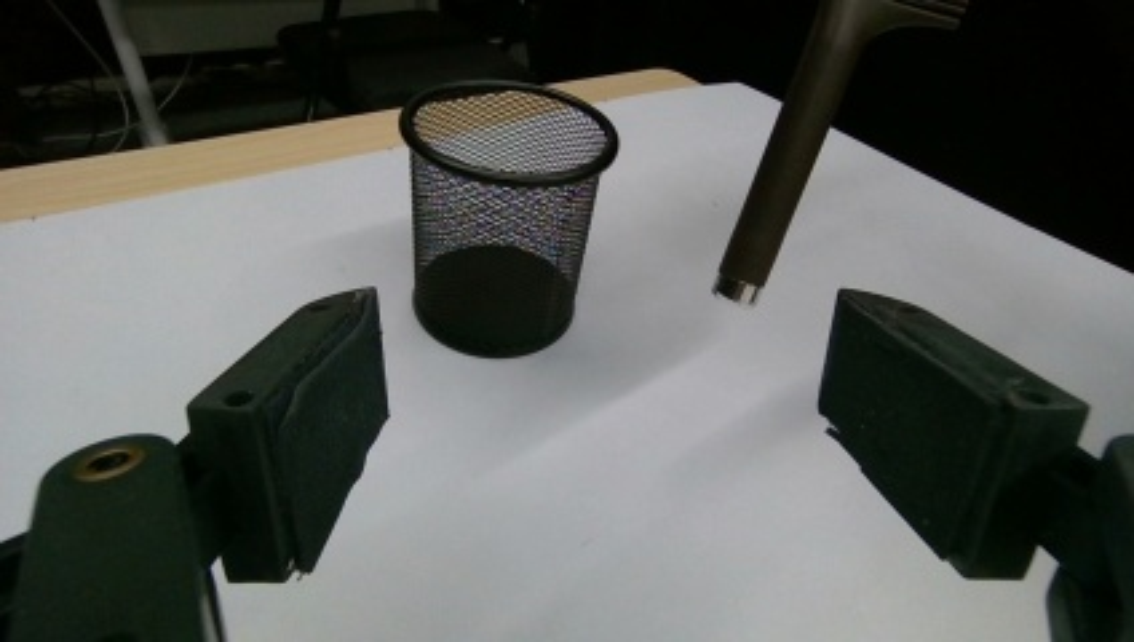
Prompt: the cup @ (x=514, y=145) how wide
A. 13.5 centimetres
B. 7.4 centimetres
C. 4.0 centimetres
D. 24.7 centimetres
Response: B. 7.4 centimetres

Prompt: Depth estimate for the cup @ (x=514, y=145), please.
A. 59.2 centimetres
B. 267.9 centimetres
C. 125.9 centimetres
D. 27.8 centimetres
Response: D. 27.8 centimetres

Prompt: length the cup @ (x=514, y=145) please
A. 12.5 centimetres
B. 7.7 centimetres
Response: A. 12.5 centimetres

